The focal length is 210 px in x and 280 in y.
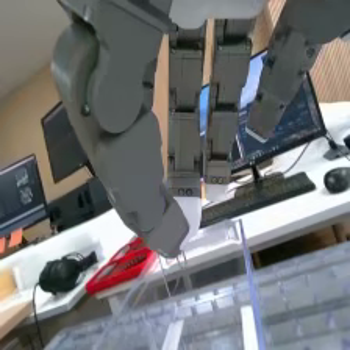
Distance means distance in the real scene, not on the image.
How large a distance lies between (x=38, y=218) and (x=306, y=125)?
1.425 m

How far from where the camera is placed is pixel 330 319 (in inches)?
6.59

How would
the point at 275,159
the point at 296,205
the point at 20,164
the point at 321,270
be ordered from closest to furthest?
the point at 321,270
the point at 296,205
the point at 275,159
the point at 20,164

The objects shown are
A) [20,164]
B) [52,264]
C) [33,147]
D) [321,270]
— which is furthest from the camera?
[33,147]

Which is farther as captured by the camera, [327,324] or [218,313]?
[218,313]

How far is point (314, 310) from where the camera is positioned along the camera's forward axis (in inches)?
7.06

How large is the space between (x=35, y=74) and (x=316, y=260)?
12.371ft

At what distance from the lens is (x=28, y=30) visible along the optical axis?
8.375 ft

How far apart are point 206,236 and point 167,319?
3.24 inches

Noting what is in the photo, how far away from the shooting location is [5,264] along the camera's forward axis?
1027 mm

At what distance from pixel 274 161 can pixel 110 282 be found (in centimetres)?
93.3

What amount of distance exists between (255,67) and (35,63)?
322.1cm

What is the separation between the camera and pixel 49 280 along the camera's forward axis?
0.700 m

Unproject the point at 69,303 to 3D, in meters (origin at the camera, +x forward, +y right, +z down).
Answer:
(0.646, -0.328, 0.297)

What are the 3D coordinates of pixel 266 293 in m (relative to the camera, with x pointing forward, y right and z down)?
(0.219, 0.092, 0.092)

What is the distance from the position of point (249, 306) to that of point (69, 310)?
0.636 m

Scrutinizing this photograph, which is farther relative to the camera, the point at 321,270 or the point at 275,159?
the point at 275,159

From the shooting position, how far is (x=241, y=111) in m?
0.871

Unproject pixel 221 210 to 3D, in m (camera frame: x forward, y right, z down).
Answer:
(0.766, 0.157, 0.097)

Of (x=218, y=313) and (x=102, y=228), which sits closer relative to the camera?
(x=218, y=313)

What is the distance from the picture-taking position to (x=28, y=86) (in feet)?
10.128

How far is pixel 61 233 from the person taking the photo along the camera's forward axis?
1.002 meters

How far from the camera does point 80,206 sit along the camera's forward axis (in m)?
0.988
